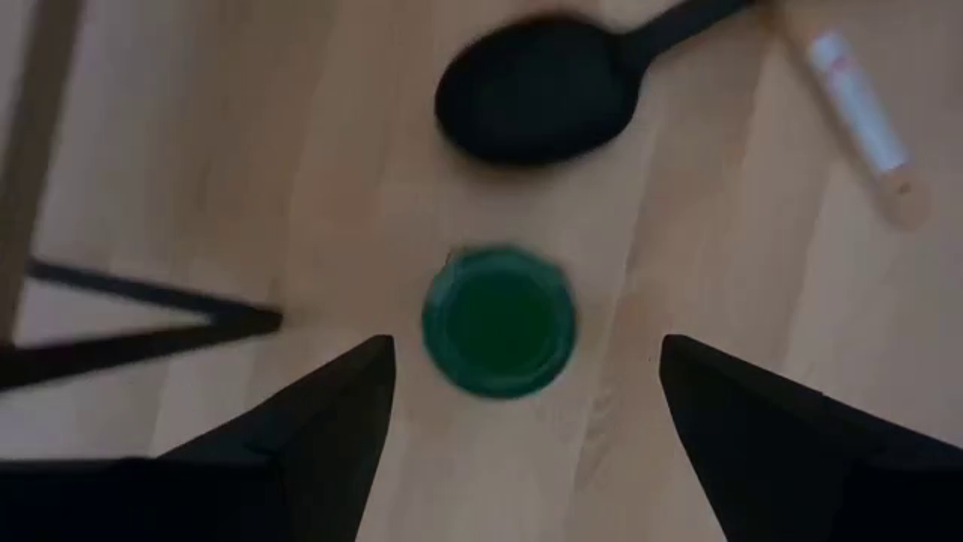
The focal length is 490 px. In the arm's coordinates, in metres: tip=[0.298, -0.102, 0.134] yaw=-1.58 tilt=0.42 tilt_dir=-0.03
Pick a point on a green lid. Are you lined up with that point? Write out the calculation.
Green lid: pixel (500, 309)
Spot straight below the gripper: (521, 352)
Offset right in the image ≈ -0.005 m
Offset up in the image ≈ 0.012 m
Image right, in the arm's axes = (cos(yaw), sin(yaw)) = (cos(-1.58), sin(-1.58)) = (-0.009, -1.000)
Image up, in the arm's axes = (-sin(yaw), cos(yaw)) = (1.000, -0.009)
Move = offset right * image right + offset up * image up = -0.005 * (-0.009, -1.000) + 0.012 * (1.000, -0.009) = (0.012, 0.005) m
New position = tip + move = (0.298, -0.102) + (0.012, 0.005) = (0.310, -0.097) m
Length of the move = sqrt(0.012^2 + 0.005^2) = 0.013 m
Lined up (within 0.02 m)? 0.013 < 0.02, so yes
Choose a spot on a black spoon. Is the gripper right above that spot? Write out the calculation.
Black spoon: pixel (536, 97)
Spot straight below the gripper: (521, 352)
Offset right in the image ≈ 0.014 m
Offset up in the image ≈ 0.106 m
Image right, in the arm's axes = (cos(yaw), sin(yaw)) = (cos(-1.58), sin(-1.58)) = (-0.009, -1.000)
Image up, in the arm's axes = (-sin(yaw), cos(yaw)) = (1.000, -0.009)
Move = offset right * image right + offset up * image up = 0.014 * (-0.009, -1.000) + 0.106 * (1.000, -0.009) = (0.106, -0.015) m
New position = tip + move = (0.298, -0.102) + (0.106, -0.015) = (0.404, -0.117) m
Length of the move = sqrt(0.106^2 + (-0.015)^2) = 0.107 m
Lined up (within 0.02 m)? 0.107 >= 0.02, so no
